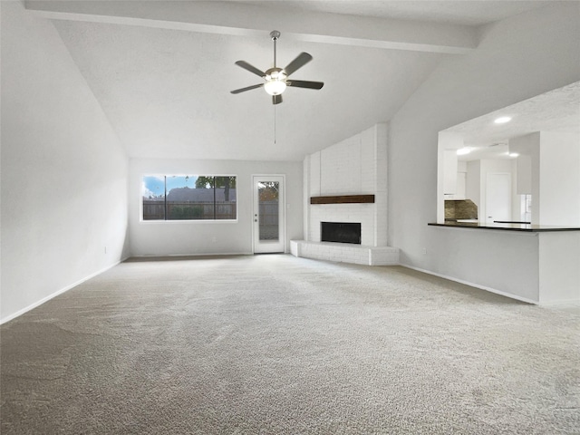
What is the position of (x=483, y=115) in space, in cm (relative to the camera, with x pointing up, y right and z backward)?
(135, 257, -413)

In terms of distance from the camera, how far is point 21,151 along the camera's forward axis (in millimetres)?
3307

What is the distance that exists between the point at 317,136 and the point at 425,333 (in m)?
5.07

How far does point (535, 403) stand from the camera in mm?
1701

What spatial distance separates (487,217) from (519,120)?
168 inches

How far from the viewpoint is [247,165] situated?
799 cm

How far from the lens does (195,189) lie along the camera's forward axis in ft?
26.2

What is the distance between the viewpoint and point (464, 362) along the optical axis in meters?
2.17

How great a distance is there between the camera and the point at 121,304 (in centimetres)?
358

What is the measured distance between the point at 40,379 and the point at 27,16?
12.2ft

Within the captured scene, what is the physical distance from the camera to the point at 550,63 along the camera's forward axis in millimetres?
3275

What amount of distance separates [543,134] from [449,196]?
1.65 meters

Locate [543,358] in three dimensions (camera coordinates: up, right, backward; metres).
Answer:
(-1.01, 1.82, -2.23)

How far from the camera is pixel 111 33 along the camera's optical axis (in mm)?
4012

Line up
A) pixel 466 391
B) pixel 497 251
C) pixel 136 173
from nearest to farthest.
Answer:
pixel 466 391, pixel 497 251, pixel 136 173

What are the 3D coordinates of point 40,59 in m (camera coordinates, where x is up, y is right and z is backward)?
(1.83, -2.90, -3.61)

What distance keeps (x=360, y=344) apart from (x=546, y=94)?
3.37 m

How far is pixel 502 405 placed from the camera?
1686 millimetres

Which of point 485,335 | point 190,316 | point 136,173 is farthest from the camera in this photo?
point 136,173

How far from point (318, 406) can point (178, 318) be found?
75.4 inches

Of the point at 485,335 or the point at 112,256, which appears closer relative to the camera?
the point at 485,335

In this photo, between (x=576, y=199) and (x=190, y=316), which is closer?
(x=190, y=316)

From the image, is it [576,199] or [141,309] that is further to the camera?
[576,199]
